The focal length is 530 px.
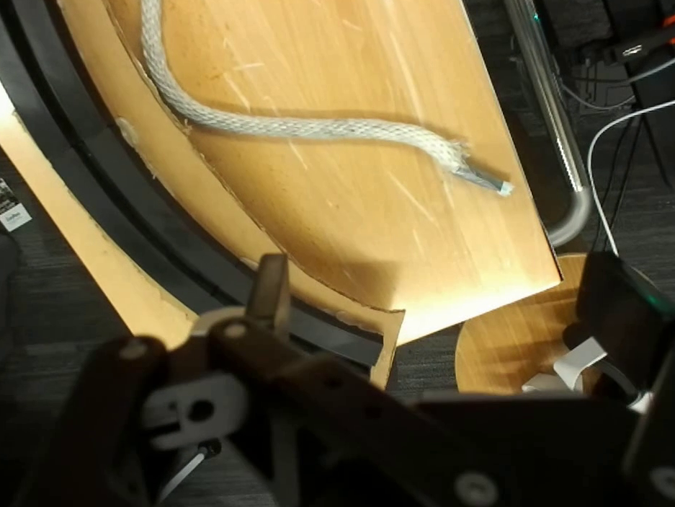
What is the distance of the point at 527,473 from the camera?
0.256 feet

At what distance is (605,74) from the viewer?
602 mm

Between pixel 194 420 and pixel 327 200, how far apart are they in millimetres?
431

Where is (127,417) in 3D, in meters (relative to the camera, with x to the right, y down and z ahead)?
(-0.035, 0.027, 0.088)

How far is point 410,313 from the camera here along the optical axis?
0.576 m

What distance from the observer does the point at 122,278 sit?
0.584 m

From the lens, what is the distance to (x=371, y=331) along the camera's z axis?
1.698ft

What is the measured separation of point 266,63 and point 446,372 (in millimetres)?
1312

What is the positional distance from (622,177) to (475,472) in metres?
1.404

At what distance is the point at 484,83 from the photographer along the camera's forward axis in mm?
485

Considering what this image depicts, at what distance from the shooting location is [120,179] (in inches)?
17.83

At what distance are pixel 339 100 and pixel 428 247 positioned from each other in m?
0.172

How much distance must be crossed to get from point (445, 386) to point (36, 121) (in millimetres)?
1435

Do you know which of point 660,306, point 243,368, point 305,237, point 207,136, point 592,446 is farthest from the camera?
point 305,237

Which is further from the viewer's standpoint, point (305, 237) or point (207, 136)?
point (305, 237)

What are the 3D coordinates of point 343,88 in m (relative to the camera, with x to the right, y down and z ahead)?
(0.006, -0.154, 0.495)

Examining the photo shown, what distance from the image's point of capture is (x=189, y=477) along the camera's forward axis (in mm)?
1822

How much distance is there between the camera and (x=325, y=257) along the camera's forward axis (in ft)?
1.830

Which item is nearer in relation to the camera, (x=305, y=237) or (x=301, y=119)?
(x=301, y=119)

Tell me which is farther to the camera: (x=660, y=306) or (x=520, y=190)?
(x=520, y=190)

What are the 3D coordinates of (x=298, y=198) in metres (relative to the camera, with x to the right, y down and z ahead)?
(-0.039, -0.055, 0.537)

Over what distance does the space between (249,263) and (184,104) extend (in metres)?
0.158

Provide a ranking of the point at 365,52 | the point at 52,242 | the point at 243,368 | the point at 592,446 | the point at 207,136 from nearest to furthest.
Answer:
the point at 592,446, the point at 243,368, the point at 365,52, the point at 207,136, the point at 52,242
